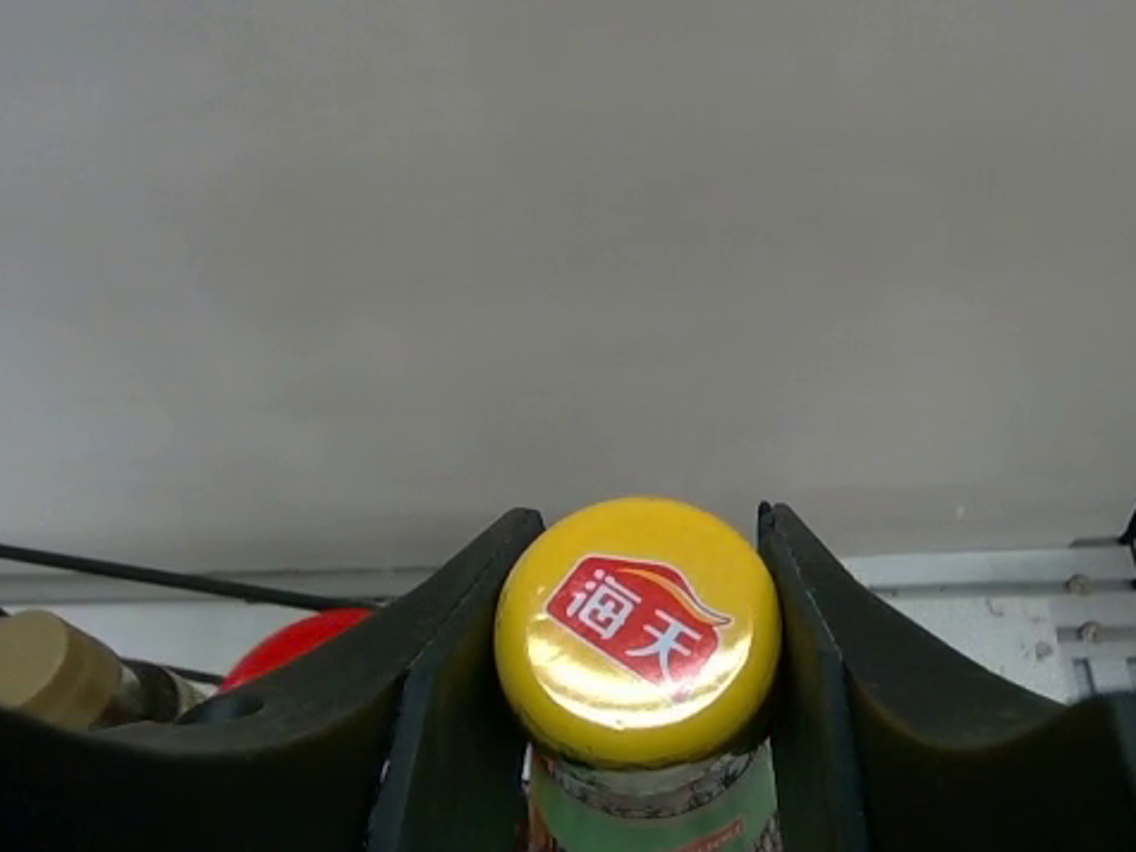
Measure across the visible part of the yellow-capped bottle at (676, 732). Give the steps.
Actual span ≈ 2.6 cm
Opposite edges: (529, 732), (761, 732)
Apparent span = 761 − 529 = 232 px
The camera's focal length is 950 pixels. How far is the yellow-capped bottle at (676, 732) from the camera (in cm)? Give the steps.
Depth = focal length × actual span ÷ apparent span = 950 × 2.6 ÷ 232 = 10.6 cm
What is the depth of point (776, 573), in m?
0.11
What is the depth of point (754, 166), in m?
0.35
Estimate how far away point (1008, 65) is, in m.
0.31
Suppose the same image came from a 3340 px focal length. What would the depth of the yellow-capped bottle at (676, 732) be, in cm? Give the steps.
Depth = focal length × actual span ÷ apparent span = 3340 × 2.6 ÷ 232 = 37.4 cm
